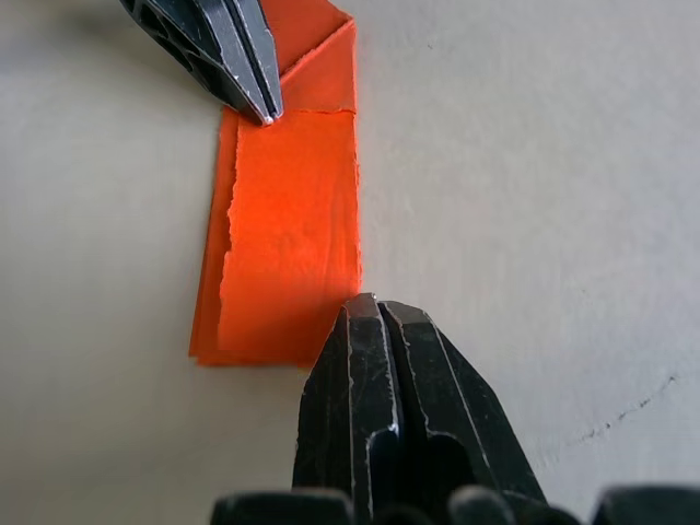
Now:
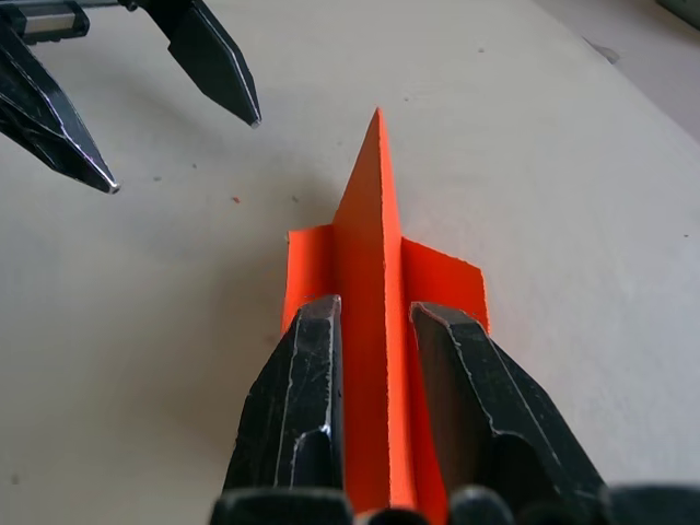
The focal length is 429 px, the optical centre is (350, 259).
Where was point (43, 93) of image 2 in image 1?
moved
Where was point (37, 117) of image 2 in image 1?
moved
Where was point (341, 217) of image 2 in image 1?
moved
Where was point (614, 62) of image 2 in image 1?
out of view
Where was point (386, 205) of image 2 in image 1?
moved
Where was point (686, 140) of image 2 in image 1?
out of view
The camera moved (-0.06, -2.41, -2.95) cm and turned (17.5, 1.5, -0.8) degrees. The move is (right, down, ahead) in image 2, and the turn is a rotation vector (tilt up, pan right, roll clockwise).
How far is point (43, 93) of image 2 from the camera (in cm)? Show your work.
In image 1: it moved, so can't triangulate
Depth: about 11.9 cm
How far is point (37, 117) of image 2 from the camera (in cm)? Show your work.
In image 1: it moved, so can't triangulate
Depth: about 12.0 cm
